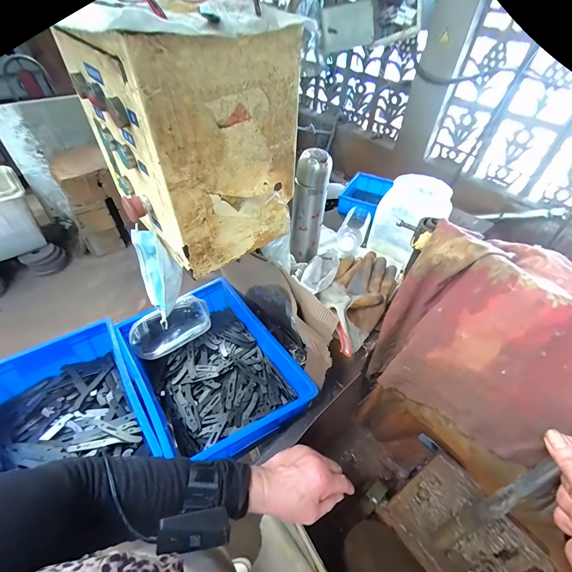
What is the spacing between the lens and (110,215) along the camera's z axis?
1.834 metres

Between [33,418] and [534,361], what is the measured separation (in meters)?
0.927

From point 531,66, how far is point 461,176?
67.3 centimetres

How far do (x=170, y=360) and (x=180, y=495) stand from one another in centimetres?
45.6

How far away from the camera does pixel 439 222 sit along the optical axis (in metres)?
0.436

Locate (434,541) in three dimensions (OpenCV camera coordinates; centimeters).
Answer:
(22.6, 39.0, 45.3)

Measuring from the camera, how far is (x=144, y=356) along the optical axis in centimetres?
74.0

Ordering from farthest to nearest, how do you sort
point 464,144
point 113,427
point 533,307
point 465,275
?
point 464,144 > point 113,427 > point 465,275 > point 533,307

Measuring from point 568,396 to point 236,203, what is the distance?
46.4 centimetres

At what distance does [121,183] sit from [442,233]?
49.9 centimetres

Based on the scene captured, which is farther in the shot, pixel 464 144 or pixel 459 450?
pixel 464 144

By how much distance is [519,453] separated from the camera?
354 mm

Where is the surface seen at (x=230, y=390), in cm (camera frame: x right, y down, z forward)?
(-12.8, 24.2, 68.8)

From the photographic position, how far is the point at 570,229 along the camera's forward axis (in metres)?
1.793

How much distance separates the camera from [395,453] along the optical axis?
23.83 inches

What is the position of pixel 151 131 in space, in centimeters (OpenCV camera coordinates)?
(-13.5, -15.5, 29.8)

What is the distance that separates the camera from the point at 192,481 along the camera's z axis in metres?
0.345

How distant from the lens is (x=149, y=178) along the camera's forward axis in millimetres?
372

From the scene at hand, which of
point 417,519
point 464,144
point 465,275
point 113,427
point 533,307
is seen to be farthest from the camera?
point 464,144

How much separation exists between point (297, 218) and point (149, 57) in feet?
1.270

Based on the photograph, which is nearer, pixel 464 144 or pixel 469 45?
pixel 469 45

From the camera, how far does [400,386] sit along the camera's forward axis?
45.5cm

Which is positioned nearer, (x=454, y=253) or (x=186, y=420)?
(x=454, y=253)
